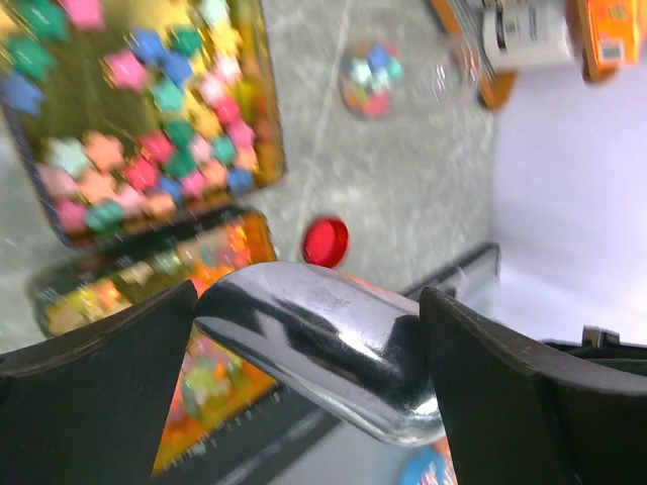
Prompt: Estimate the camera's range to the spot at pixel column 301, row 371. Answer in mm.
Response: around 136 millimeters

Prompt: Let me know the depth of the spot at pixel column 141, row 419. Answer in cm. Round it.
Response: around 11 centimeters

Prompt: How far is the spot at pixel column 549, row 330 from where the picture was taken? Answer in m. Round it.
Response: around 0.81 meters

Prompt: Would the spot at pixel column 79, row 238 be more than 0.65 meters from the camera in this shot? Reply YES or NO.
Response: NO

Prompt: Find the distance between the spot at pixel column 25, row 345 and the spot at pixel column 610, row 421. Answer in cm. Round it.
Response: around 34 centimeters

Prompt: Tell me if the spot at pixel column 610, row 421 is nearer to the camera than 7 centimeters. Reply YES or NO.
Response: YES

